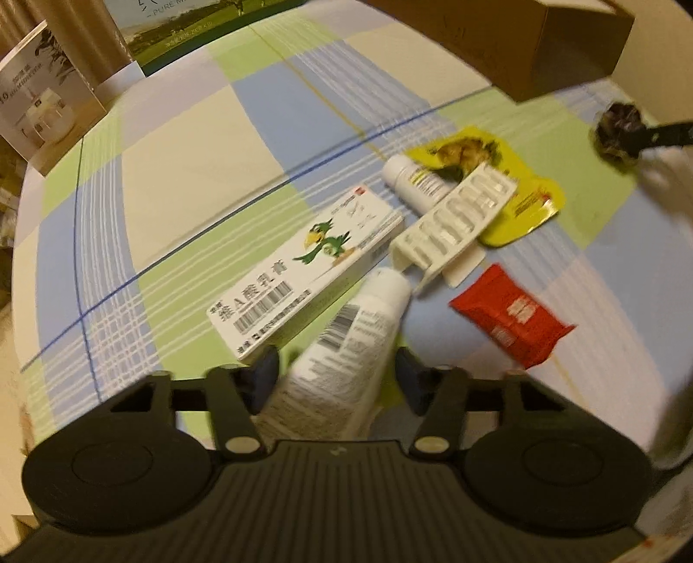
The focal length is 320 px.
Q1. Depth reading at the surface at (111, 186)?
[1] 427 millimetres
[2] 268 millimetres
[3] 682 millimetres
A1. [2] 268 millimetres

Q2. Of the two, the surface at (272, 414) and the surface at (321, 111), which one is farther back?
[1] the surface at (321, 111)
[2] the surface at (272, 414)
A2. [1] the surface at (321, 111)

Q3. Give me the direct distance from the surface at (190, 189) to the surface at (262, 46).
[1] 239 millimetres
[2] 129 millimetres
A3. [1] 239 millimetres

